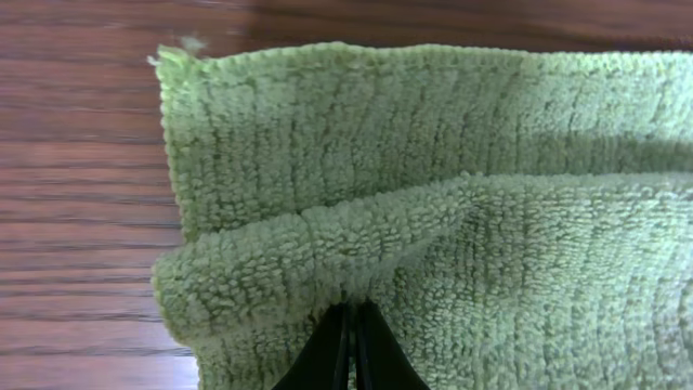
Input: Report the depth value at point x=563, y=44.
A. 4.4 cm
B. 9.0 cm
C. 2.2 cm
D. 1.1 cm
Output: B
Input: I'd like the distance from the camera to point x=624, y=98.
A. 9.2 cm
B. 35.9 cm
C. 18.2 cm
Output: A
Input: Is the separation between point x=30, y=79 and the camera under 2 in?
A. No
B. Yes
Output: A
